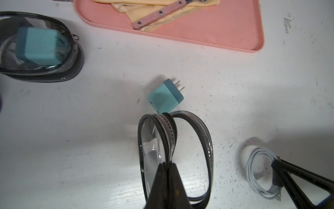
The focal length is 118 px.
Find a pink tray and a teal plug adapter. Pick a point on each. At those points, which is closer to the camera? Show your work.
Pink tray: pixel (225, 31), depth ≈ 26.0 cm
Teal plug adapter: pixel (165, 98), depth ≈ 18.0 cm
Compare the depths: 18.0 < 26.0
Closer to the camera: teal plug adapter
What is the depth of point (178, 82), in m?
0.22
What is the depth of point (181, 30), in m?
0.23
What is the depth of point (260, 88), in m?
0.26
